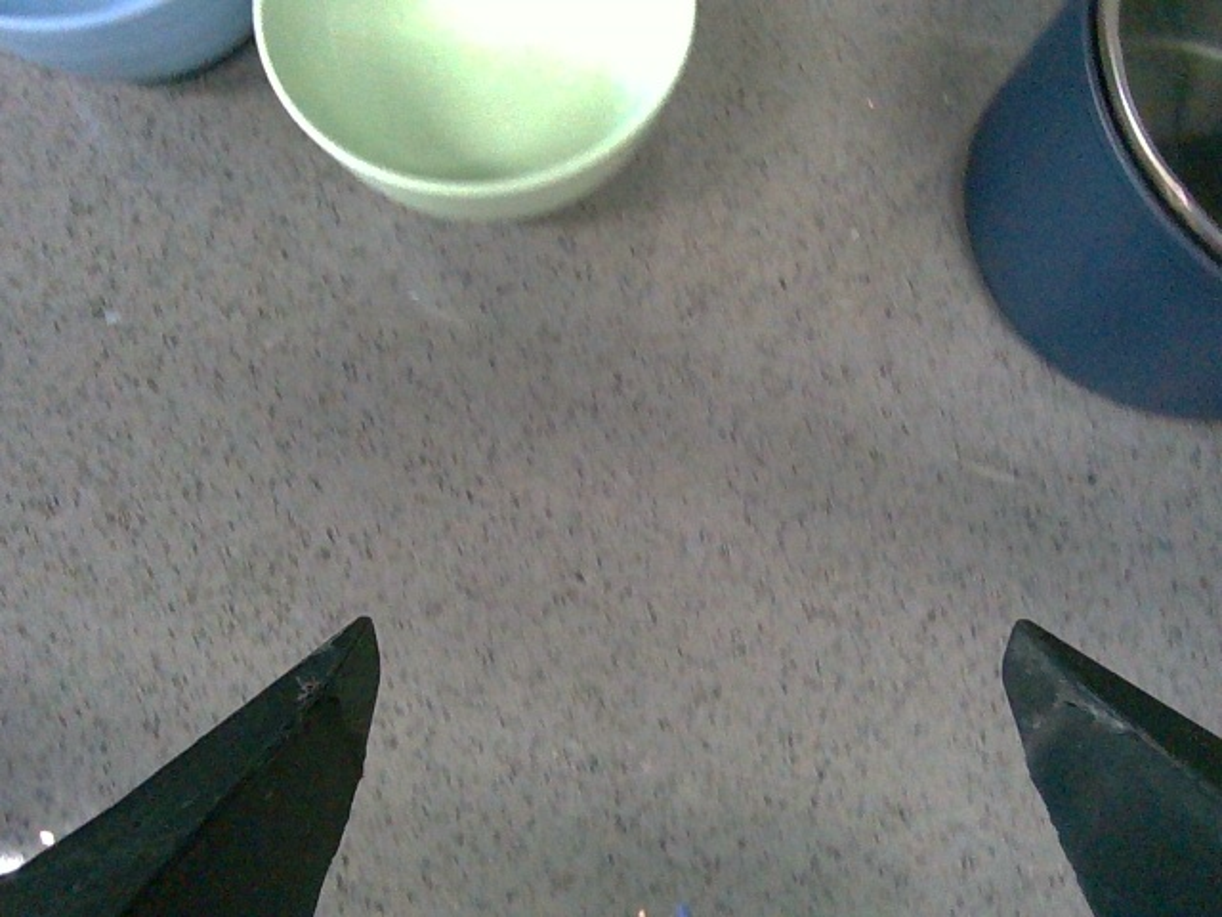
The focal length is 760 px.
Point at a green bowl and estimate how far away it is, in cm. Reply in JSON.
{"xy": [478, 109], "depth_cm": 28.5}
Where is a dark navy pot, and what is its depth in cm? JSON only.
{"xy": [1054, 262], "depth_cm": 23.6}
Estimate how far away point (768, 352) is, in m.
0.27
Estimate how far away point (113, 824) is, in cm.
6.4
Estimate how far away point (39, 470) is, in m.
0.26
